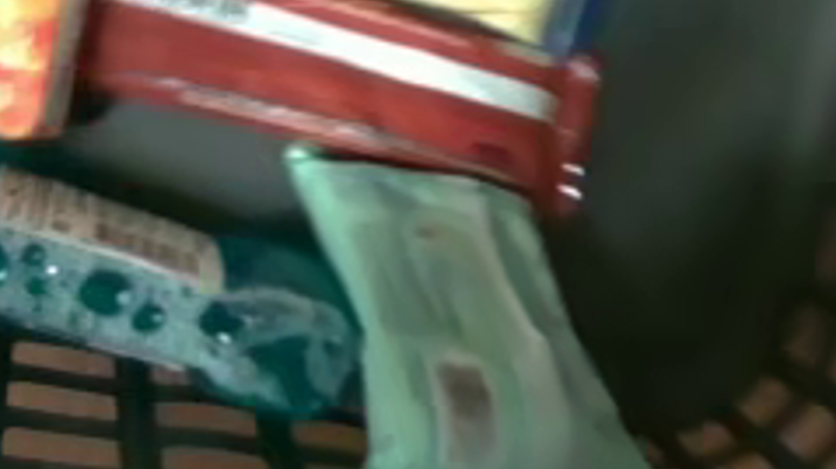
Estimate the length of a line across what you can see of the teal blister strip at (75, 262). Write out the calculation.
Physical size ≈ 3.9 cm
Endpoints: (55, 336), (94, 194)
Size in pixels = sqrt((94 - 55)^2 + (336 - 194)^2) = 147 px
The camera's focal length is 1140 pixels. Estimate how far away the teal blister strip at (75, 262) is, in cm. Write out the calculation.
Depth = focal length * physical size / size in pixels = 1140 * 3.9 / 147 = 30.2 cm
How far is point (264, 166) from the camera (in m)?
0.335
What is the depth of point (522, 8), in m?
0.341
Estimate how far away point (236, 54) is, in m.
0.322
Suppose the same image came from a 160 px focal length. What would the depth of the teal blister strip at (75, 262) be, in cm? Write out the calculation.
Depth = focal length * physical size / size in pixels = 160 * 3.9 / 147 = 4.2 cm
